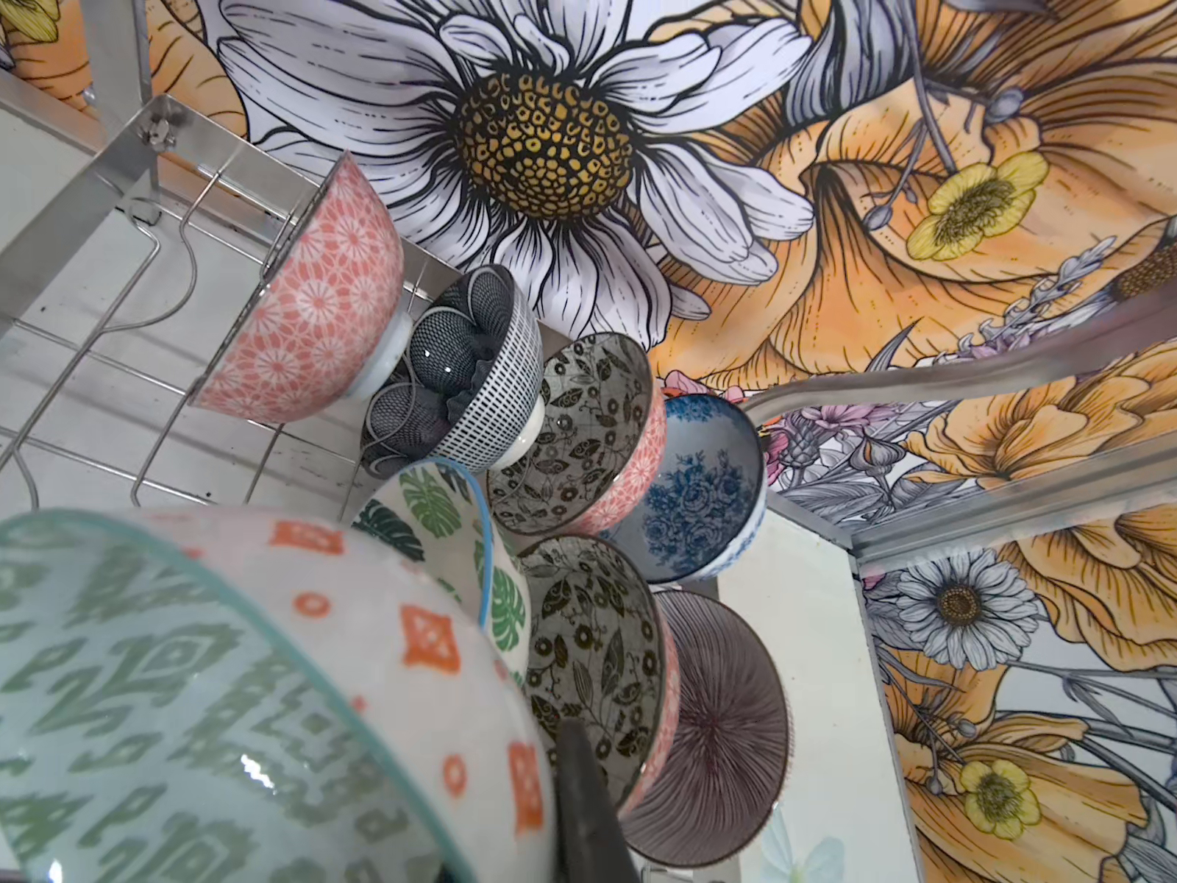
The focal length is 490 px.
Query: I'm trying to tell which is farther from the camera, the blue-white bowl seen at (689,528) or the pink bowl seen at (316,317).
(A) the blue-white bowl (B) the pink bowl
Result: (A)
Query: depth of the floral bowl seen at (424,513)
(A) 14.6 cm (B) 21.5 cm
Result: (B)
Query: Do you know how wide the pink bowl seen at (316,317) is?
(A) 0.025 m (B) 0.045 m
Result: (B)
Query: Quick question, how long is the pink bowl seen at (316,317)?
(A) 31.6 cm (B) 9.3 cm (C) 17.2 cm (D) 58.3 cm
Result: (B)
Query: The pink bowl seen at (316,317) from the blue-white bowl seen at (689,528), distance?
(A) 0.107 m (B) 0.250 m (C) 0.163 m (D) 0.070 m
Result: (B)
